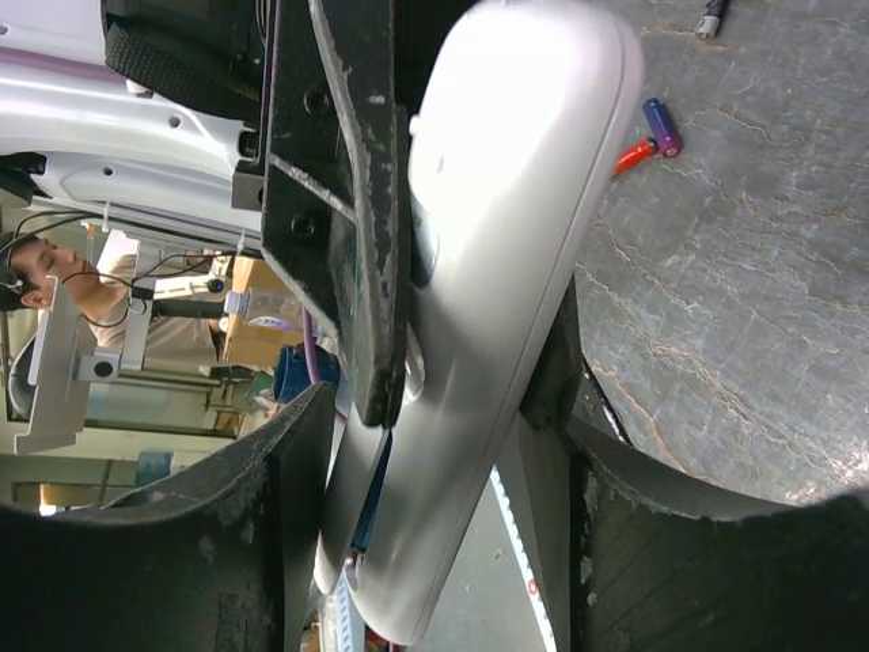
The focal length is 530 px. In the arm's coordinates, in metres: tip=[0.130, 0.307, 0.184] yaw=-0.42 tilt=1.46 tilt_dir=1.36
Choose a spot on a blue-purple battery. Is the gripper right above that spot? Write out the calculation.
Blue-purple battery: pixel (659, 118)
Going straight down, the gripper lands at: (788, 449)
Gap right in the image ~ -0.009 m
Gap up in the image ~ 0.195 m
Image right, in the arm's axes = (cos(yaw), sin(yaw)) = (cos(-0.42), sin(-0.42)) = (0.913, -0.408)
Image up, in the arm's axes = (-sin(yaw), cos(yaw)) = (0.408, 0.913)
Move = gap right * image right + gap up * image up = -0.009 * (0.913, -0.408) + 0.195 * (0.408, 0.913) = (0.071, 0.182) m
Goal = tip + move = (0.130, 0.307) + (0.071, 0.182) = (0.201, 0.489) m
Length of the move = sqrt(0.071**2 + 0.182**2) = 0.195 m
Lined up (within 0.02 m)? 0.195 >= 0.02, so no
